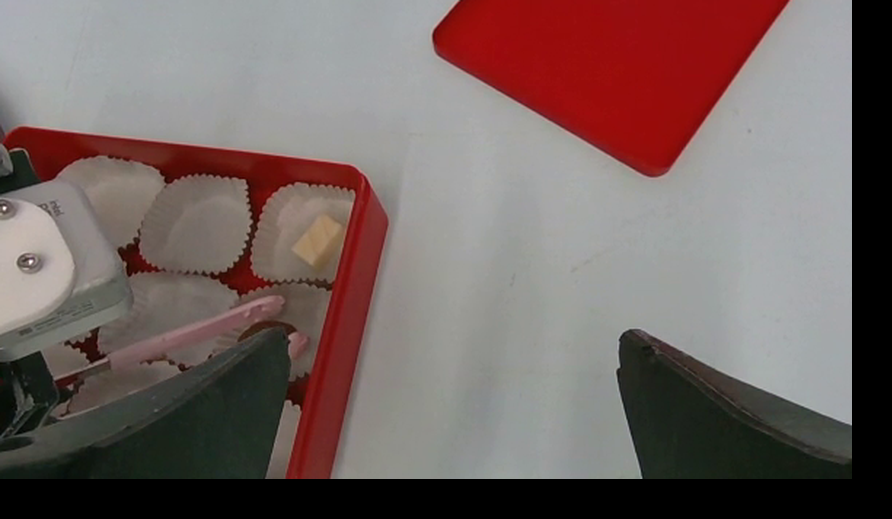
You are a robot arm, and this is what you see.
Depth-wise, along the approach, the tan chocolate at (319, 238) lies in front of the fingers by 172 mm.
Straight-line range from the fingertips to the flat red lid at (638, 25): 356 mm.
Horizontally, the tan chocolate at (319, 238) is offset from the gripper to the left.
